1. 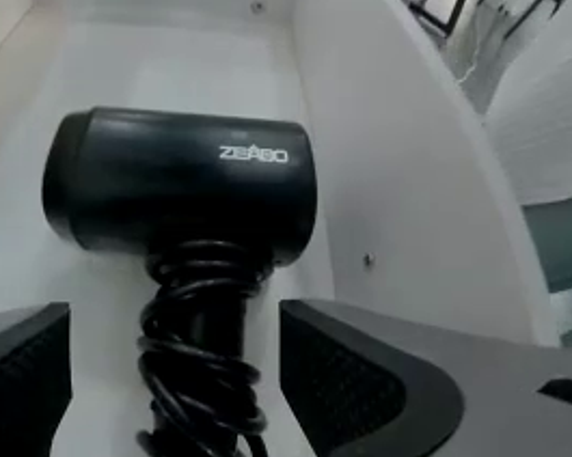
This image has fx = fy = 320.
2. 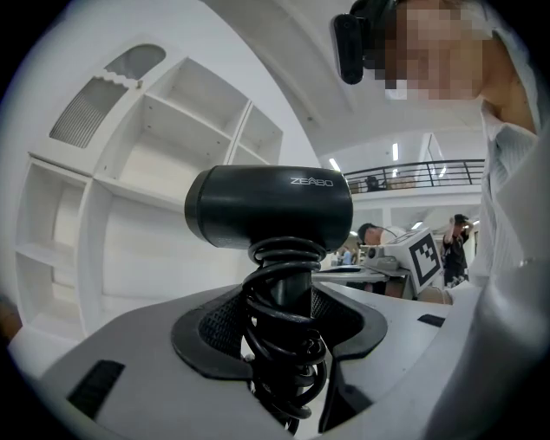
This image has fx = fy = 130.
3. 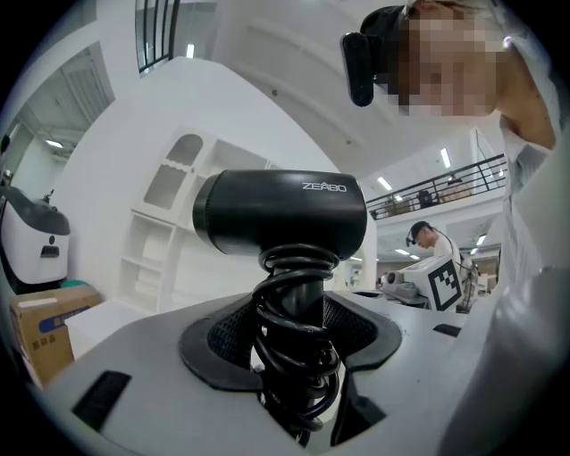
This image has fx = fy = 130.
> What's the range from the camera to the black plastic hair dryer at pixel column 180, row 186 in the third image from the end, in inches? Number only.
4.4
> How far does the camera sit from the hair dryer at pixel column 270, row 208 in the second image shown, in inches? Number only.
3.6
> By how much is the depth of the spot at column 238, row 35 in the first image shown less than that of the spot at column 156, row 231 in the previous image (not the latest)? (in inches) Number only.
7.7
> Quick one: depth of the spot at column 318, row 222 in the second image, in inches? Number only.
3.6
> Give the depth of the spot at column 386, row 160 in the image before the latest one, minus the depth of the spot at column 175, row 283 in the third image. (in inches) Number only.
108.3
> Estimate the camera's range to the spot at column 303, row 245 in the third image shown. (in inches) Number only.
3.8
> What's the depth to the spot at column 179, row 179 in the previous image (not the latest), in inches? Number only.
21.1
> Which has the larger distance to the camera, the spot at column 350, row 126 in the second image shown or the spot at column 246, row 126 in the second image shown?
spot at column 350, row 126 in the second image shown
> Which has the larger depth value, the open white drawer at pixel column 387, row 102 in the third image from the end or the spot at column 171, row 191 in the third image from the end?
open white drawer at pixel column 387, row 102 in the third image from the end
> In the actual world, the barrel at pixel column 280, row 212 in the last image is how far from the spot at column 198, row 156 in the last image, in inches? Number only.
38.5
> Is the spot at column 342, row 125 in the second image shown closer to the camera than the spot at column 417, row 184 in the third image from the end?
nope
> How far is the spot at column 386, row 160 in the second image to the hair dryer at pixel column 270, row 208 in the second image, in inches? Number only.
220.2
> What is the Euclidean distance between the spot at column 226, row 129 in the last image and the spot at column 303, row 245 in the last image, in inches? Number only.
61.4
